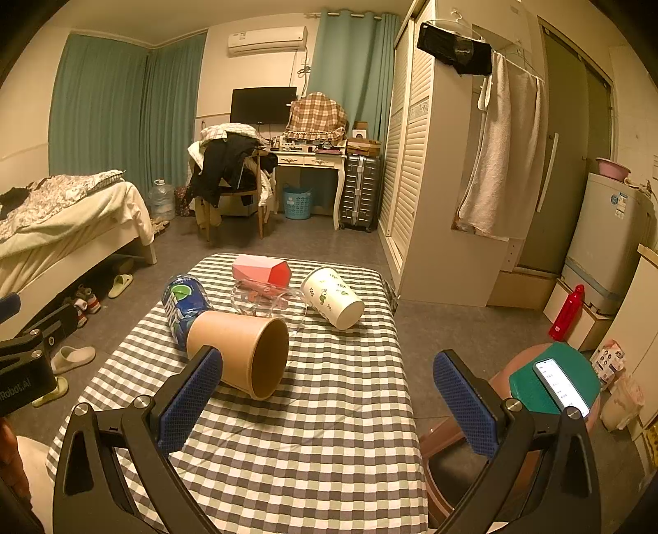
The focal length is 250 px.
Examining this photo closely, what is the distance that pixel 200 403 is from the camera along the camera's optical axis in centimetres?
8.1

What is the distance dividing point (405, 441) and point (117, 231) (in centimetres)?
164.1

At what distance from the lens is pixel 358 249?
201.4 cm

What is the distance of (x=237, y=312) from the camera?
14.80 inches

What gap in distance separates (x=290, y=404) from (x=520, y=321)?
1637mm

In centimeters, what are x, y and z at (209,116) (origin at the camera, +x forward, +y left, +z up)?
(235.1, 142.1, 190.8)

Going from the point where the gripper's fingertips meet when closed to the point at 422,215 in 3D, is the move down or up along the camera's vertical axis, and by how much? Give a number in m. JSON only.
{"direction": "up", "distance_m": 0.335}

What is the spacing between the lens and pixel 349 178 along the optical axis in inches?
86.00

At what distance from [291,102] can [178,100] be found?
162.3 cm

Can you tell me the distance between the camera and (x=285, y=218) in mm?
2571

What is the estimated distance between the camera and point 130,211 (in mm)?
1166

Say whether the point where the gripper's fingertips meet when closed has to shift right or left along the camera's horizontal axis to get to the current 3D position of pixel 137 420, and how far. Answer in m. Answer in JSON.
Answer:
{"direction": "left", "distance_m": 0.059}

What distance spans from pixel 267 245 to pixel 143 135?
275.6 centimetres

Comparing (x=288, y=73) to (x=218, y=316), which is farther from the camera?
(x=288, y=73)

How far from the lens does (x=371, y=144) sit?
2.042 metres

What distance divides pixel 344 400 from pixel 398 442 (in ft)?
0.252

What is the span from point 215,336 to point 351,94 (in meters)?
2.748

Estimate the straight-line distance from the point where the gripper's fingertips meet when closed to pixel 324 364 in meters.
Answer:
0.186

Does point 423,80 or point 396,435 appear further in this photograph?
point 423,80

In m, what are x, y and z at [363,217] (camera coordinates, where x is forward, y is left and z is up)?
(2.345, -0.331, 0.556)

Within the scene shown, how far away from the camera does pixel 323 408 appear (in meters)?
0.243

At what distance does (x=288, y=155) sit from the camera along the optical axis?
2.123 m

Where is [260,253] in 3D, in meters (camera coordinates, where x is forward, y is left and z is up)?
(1.797, 0.496, 0.164)

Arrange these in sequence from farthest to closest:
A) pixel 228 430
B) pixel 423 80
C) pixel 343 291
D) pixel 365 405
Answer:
pixel 423 80 → pixel 343 291 → pixel 365 405 → pixel 228 430

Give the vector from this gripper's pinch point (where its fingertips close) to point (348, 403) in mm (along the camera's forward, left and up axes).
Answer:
(122, -20, -102)

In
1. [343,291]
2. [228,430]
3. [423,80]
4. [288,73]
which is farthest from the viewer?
[288,73]

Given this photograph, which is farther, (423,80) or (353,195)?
(353,195)
